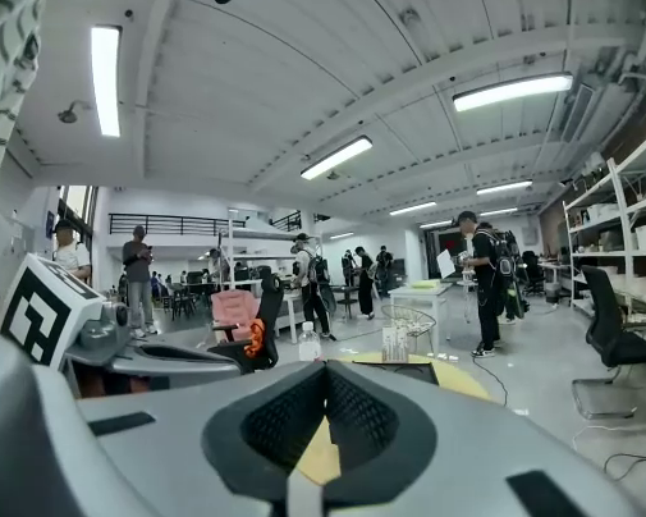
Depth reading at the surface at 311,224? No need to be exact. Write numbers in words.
four hundred fifty-two centimetres
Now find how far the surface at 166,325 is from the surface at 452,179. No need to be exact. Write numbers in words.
six hundred sixty-nine centimetres
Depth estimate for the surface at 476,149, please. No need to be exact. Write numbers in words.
two hundred forty centimetres
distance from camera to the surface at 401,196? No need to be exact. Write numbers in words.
four hundred seventy-four centimetres
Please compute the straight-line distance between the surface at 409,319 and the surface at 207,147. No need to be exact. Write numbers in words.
three hundred forty-one centimetres
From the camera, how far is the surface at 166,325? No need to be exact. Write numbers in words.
three hundred eight centimetres
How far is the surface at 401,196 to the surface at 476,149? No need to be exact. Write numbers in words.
two hundred thirty-eight centimetres
